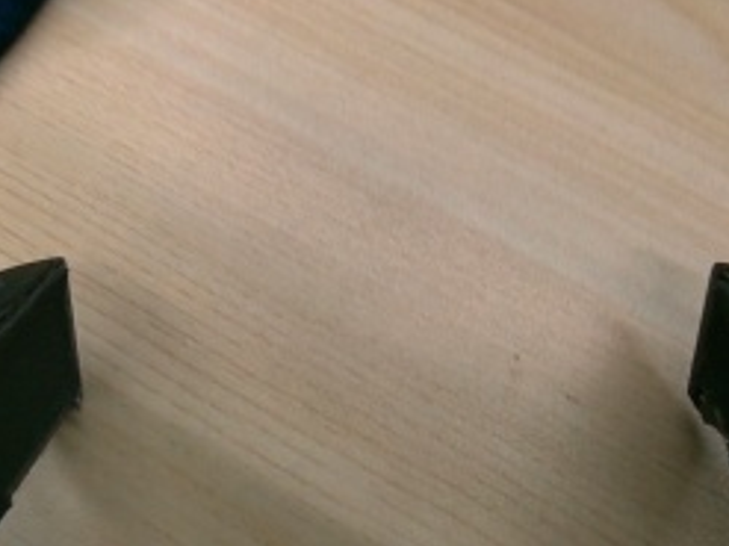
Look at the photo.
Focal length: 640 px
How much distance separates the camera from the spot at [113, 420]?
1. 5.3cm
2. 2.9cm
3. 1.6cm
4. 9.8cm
4
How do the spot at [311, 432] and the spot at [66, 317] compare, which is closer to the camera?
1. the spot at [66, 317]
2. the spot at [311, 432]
1
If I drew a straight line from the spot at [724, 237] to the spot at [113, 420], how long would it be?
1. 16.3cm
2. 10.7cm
2
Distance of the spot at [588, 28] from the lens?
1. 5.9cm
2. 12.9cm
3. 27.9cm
2
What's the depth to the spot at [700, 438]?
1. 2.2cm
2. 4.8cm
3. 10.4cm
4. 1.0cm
3
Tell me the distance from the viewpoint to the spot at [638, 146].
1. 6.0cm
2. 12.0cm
2
